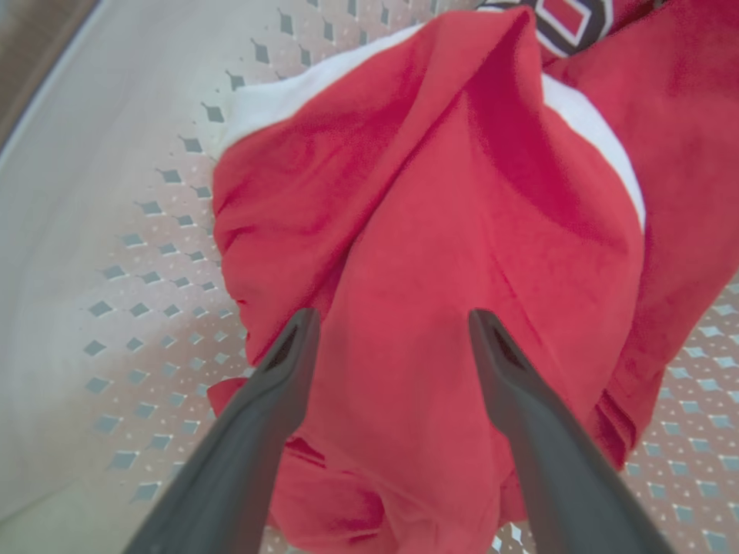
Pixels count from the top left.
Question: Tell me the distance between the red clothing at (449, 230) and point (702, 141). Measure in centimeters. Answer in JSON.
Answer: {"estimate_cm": 8.9}

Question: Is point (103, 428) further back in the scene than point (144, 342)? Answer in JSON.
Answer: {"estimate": false}

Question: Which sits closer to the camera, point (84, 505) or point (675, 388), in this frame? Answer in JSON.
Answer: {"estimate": "point (84, 505)"}

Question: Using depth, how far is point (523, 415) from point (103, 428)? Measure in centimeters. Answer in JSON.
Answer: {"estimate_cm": 13.7}

